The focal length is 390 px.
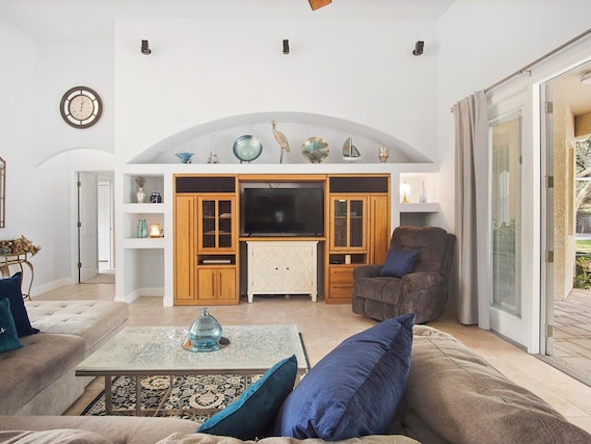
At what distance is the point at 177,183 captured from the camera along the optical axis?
5.09 metres

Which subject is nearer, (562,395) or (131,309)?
(562,395)

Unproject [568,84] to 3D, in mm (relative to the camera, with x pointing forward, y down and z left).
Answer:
(4761, -1659, -3303)

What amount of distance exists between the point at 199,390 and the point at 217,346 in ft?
1.77

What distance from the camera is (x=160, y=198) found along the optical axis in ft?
17.5

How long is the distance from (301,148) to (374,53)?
5.11ft

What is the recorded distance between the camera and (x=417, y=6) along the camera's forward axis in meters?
4.71

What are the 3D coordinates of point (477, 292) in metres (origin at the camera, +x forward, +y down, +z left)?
(4.11, 0.74, -1.91)

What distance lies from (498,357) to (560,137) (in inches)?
139

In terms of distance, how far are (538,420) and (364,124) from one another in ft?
15.5

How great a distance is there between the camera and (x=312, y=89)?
5.10 m

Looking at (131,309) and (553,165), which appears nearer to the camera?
(553,165)

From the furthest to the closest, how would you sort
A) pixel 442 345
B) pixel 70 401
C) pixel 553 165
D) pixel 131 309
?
pixel 131 309 → pixel 553 165 → pixel 70 401 → pixel 442 345

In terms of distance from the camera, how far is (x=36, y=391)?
1952mm

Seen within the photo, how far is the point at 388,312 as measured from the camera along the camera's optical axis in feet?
13.4

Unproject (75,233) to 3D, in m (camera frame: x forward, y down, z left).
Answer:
(6.50, 0.20, 3.78)

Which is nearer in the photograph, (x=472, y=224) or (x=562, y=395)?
(x=562, y=395)

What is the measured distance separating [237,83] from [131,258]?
278cm

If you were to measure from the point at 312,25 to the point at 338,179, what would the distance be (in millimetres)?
2039

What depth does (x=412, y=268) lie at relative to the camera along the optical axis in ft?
14.6

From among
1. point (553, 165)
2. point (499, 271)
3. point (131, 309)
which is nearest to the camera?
point (553, 165)

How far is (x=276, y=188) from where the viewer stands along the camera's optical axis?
17.8 ft

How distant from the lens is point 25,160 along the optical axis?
5318 mm
